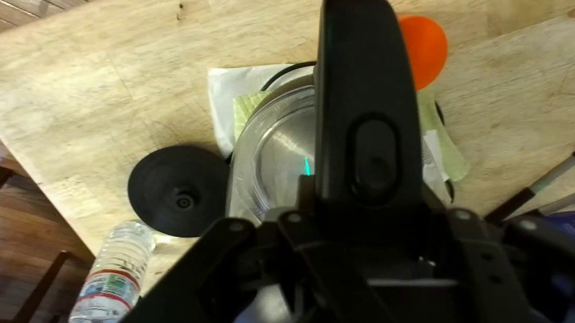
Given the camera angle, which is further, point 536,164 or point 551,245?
point 536,164

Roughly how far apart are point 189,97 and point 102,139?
0.402 ft

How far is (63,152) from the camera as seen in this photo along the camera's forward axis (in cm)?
47.4

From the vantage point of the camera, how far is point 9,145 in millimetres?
463

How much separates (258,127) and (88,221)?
41.3 centimetres

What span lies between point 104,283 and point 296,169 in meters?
0.34

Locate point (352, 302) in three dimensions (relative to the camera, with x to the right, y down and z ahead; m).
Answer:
(0.014, 0.030, 0.079)

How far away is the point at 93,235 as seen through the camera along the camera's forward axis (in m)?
0.54

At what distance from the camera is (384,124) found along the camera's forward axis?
135mm

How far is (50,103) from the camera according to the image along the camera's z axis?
442mm

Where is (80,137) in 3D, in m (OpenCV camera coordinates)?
(-0.254, -0.030, 0.466)

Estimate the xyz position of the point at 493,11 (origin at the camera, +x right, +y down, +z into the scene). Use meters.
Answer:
(0.239, -0.175, 0.433)

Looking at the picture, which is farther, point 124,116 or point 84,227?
point 84,227

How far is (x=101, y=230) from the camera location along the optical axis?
21.26 inches

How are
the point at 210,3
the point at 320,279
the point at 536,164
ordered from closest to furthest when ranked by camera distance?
the point at 320,279 < the point at 210,3 < the point at 536,164

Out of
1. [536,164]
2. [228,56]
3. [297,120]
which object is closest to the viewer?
[297,120]

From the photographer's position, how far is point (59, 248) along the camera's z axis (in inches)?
66.87

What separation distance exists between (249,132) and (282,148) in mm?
24

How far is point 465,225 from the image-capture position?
12.0 cm

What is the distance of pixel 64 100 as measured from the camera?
44.2cm

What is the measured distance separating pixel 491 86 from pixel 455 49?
0.07 metres

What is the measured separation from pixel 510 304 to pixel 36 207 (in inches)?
73.24

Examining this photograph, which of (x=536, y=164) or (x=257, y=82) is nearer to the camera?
(x=257, y=82)
